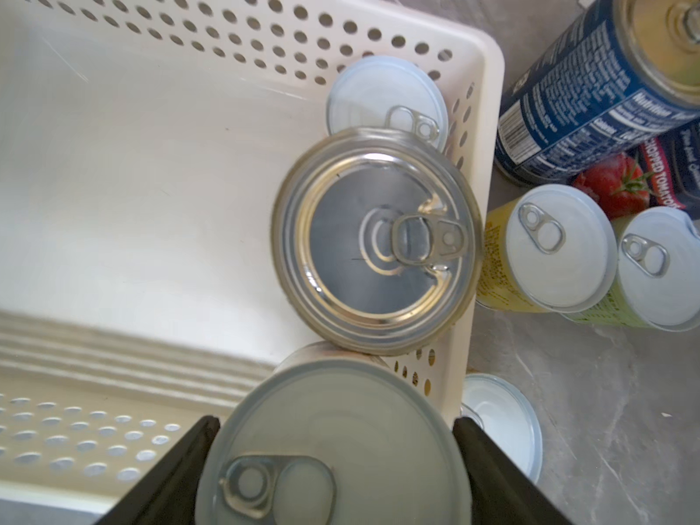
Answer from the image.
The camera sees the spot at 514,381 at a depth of 245mm.
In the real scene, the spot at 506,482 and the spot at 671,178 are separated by 235mm, point to point.
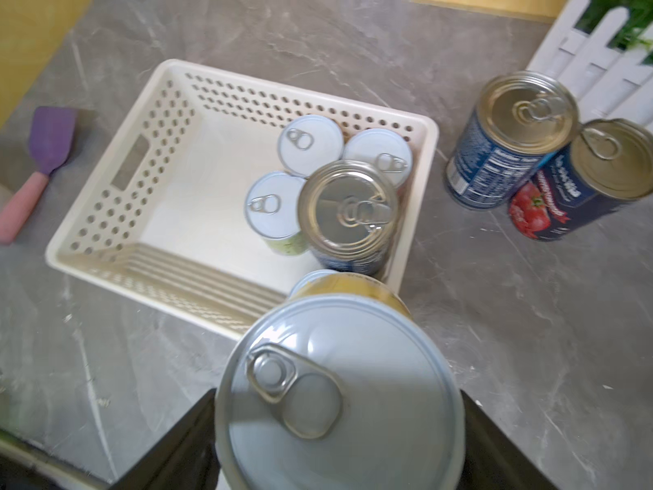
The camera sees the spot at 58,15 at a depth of 516mm.
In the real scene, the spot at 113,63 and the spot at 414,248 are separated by 558mm, point to point.
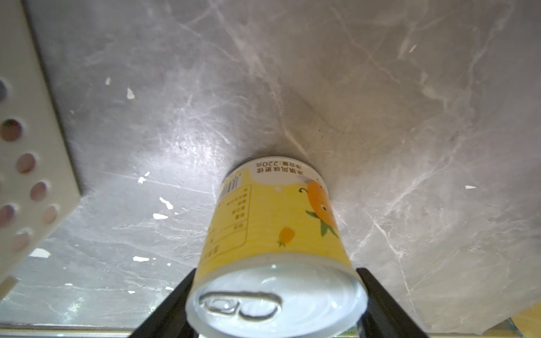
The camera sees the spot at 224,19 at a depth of 81mm.
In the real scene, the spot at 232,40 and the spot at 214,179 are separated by 73mm, point to point.
